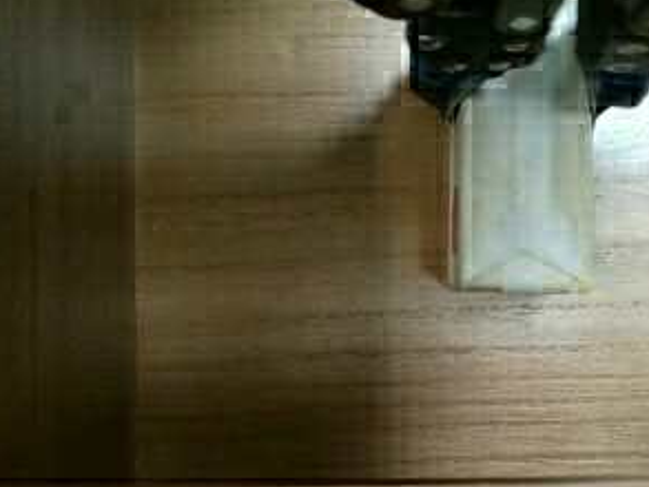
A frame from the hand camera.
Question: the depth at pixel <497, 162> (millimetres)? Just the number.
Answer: 140

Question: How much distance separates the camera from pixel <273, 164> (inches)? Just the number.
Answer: 7.7

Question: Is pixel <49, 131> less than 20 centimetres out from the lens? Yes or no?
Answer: yes

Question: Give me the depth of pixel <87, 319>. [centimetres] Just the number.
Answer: 16.3

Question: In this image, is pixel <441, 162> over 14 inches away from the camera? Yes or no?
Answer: no

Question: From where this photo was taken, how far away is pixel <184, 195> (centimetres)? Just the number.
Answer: 19.6

